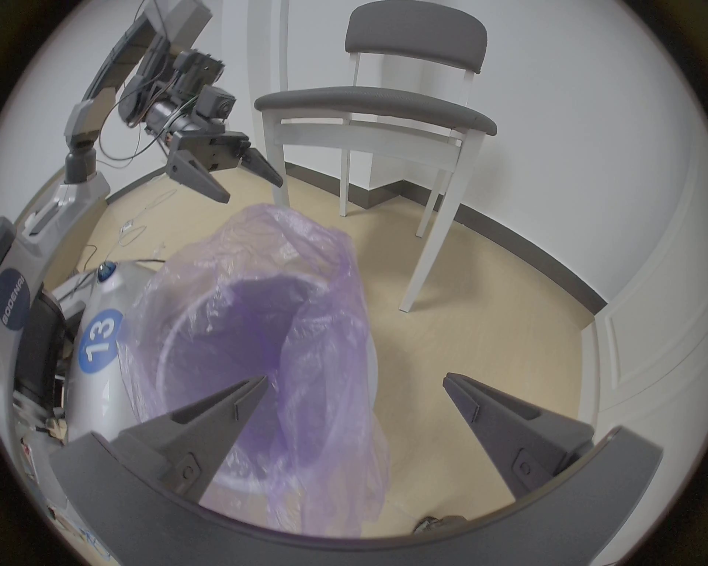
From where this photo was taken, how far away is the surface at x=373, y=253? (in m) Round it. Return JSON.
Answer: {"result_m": 0.63}
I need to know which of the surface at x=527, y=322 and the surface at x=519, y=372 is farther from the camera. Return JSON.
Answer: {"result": "surface at x=527, y=322"}
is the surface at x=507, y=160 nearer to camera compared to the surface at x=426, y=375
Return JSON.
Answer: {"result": false}
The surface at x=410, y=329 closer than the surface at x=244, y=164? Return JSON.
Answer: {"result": false}
